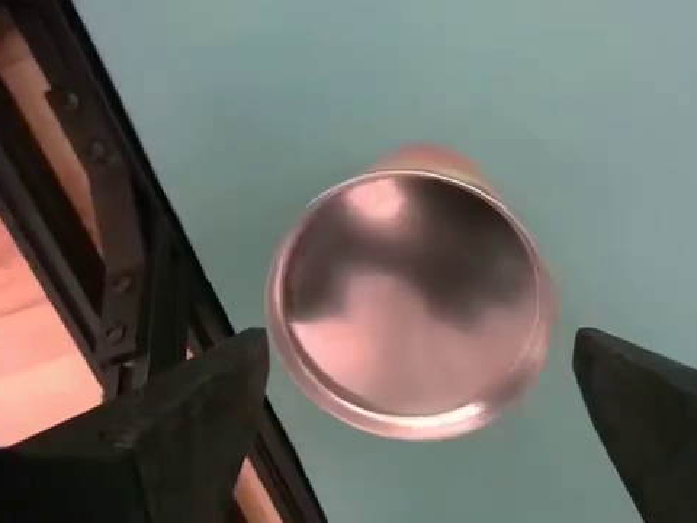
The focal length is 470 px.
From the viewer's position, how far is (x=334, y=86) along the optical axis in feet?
0.59

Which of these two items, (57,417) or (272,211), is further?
(57,417)

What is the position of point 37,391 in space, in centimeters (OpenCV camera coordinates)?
(-14.6, 6.1, 22.9)

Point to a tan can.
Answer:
(408, 299)

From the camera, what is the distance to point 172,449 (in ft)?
0.22

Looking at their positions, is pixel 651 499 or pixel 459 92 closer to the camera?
pixel 651 499

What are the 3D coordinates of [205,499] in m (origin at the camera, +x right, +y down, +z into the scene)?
(-0.024, 0.039, 0.079)

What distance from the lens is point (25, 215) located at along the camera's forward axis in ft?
0.64

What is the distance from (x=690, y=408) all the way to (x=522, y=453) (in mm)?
171

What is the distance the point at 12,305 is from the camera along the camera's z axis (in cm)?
21.7

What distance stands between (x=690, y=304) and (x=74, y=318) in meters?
0.26

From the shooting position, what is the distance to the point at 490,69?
169mm

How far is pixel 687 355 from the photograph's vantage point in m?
0.19

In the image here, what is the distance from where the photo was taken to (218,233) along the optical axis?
0.20 m

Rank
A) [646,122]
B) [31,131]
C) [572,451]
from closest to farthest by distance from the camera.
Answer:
[646,122] < [31,131] < [572,451]

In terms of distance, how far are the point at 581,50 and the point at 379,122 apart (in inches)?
3.04

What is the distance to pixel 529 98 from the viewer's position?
0.559ft

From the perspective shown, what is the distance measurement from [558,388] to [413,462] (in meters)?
0.08
